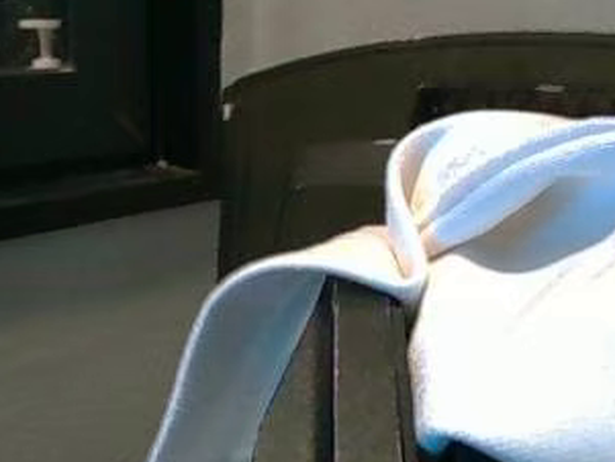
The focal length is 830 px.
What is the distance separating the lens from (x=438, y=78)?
376mm

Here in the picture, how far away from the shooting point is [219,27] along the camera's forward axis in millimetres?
656

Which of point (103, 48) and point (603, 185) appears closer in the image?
point (603, 185)

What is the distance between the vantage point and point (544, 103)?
0.338 m

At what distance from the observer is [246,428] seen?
9.7cm

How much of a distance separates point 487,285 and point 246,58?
0.614m

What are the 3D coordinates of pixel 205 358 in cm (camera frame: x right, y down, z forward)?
(-1.1, 1.4, 9.3)

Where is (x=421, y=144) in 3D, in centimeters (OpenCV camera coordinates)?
(1.5, -1.2, 10.9)

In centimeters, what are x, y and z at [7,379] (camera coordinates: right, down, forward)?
(-20.9, 10.2, 59.0)

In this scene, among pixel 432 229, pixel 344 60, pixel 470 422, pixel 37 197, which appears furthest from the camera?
pixel 37 197

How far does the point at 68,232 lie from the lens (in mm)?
601

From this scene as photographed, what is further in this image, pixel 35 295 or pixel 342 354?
pixel 35 295

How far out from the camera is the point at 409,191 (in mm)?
106

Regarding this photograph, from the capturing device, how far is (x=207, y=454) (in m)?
0.098

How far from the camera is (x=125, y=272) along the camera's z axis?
0.625m

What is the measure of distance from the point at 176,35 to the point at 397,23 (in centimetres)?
17.7

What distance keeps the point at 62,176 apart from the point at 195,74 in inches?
5.07

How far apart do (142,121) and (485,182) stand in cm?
58.7

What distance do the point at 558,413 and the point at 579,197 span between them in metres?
0.027

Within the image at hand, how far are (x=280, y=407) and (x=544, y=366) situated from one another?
2.4 centimetres

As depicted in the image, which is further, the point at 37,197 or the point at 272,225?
the point at 37,197

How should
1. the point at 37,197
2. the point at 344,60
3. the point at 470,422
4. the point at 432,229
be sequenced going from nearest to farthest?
the point at 470,422 < the point at 432,229 < the point at 344,60 < the point at 37,197

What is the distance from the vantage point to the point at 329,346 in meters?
0.085
